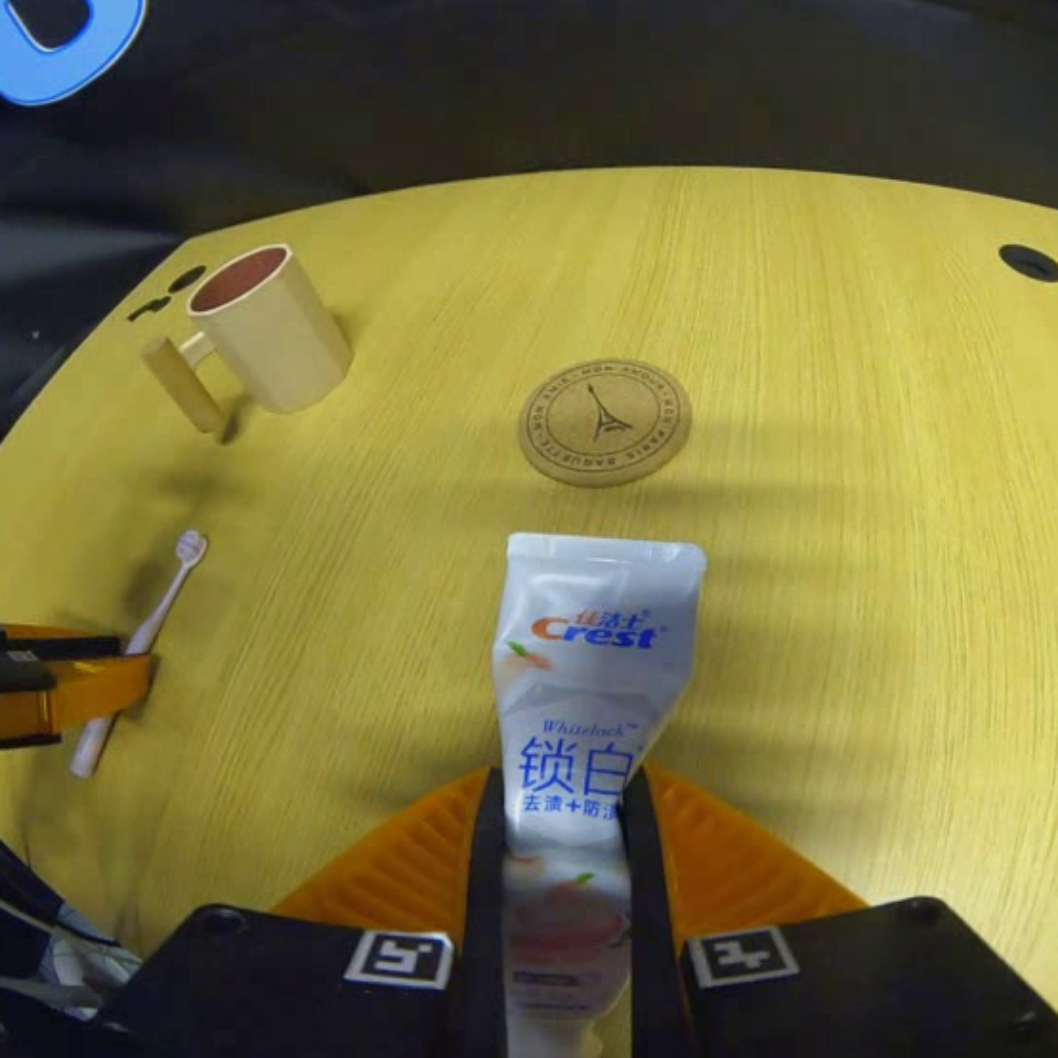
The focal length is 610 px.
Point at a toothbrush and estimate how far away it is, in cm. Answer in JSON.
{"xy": [186, 545], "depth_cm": 32.3}
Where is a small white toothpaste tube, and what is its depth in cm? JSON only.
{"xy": [602, 592], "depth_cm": 14.0}
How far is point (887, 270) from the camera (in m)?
0.371
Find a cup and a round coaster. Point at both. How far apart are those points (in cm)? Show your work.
Cup: at (254, 306), depth ≈ 31.8 cm
Round coaster: at (610, 411), depth ≈ 33.3 cm
Difference across the image ≈ 22.4 cm
Depth difference = 33.3 − 31.8 = 1.5 cm
Straight-line distance = √(difference across the image² + depth difference²) = √(22.4² + 1.5²) = 22.5 cm
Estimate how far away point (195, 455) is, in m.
0.392
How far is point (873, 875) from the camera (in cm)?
17.3
